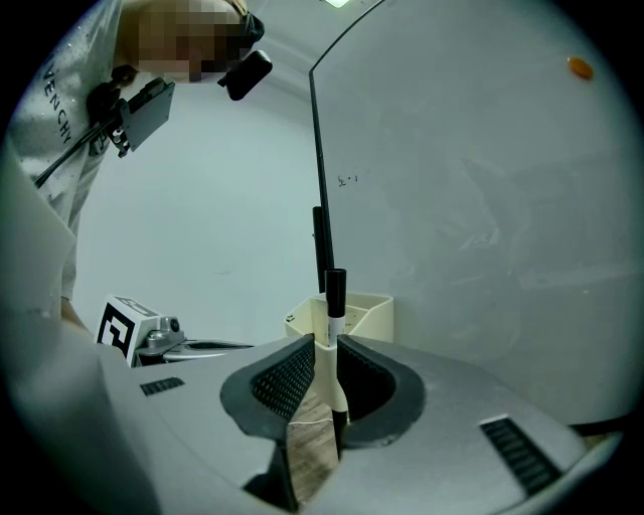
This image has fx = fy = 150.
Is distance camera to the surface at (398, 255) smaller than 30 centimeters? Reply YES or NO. YES
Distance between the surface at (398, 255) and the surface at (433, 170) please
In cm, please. 11.1 centimeters
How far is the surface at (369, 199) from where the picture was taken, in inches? 8.5 inches
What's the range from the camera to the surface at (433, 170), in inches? 5.4 inches
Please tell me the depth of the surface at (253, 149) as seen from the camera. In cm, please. 106.6 centimeters
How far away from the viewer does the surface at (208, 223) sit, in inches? 32.5 inches
